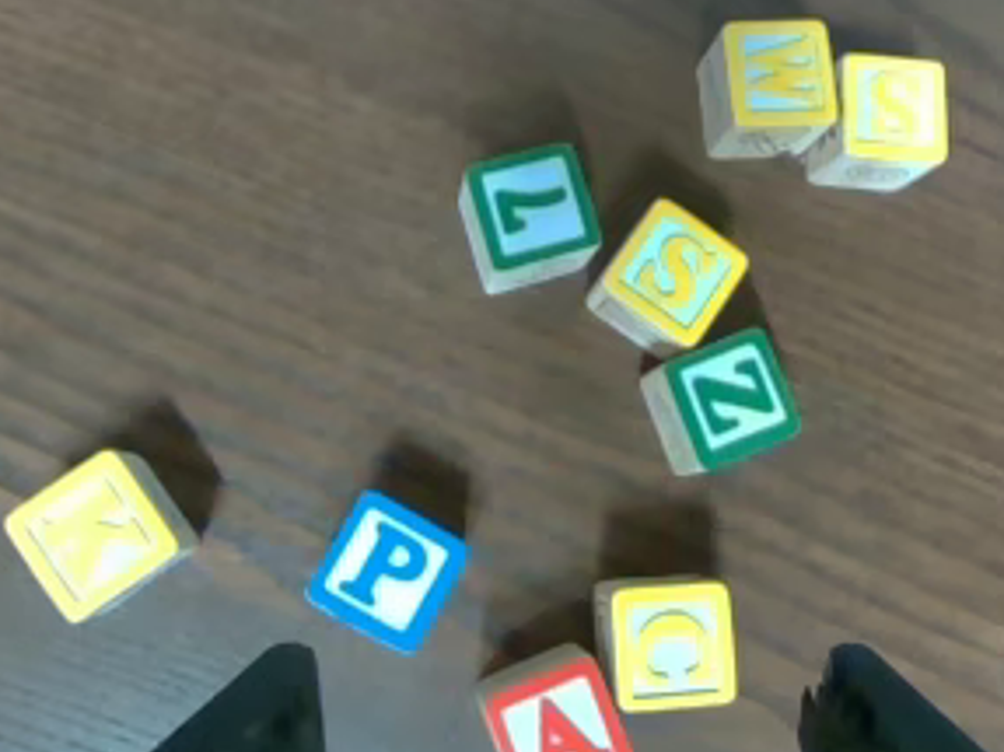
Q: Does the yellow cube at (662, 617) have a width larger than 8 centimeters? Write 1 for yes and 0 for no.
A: 0
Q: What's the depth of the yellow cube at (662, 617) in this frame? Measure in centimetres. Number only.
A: 28.2
